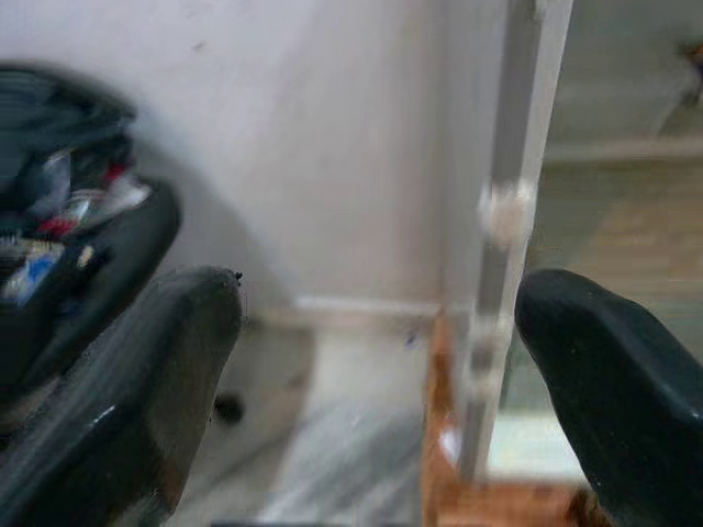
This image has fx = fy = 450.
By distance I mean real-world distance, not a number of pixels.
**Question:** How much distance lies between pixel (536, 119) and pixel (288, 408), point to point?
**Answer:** Just about 80.7 cm.

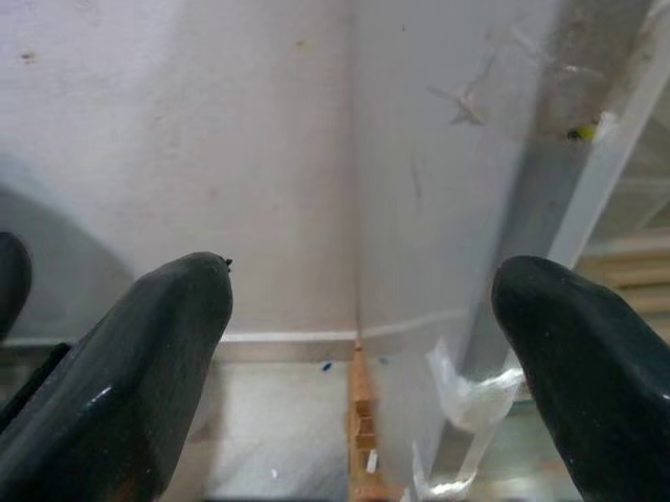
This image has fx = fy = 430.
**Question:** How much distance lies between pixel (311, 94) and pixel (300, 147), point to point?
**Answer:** Just about 7.9 cm.

